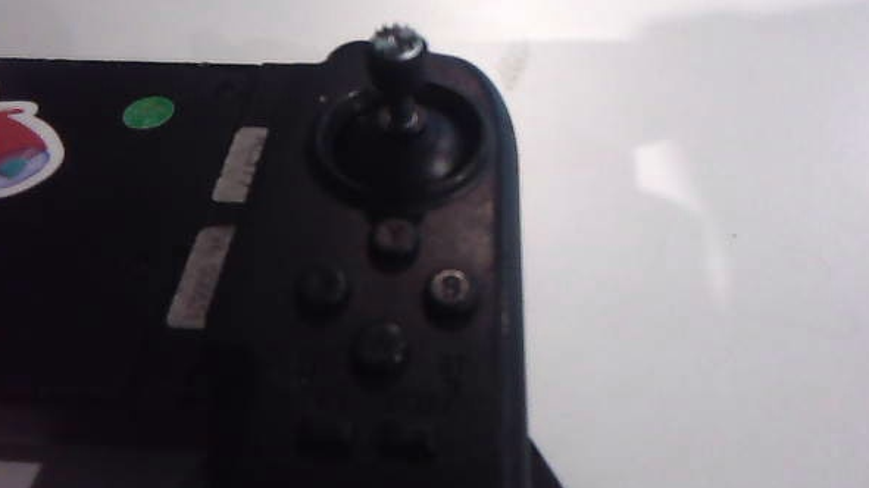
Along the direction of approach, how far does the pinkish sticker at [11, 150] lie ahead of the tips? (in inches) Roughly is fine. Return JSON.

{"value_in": 2}

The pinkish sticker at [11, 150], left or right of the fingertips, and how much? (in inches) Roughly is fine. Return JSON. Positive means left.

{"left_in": 3}

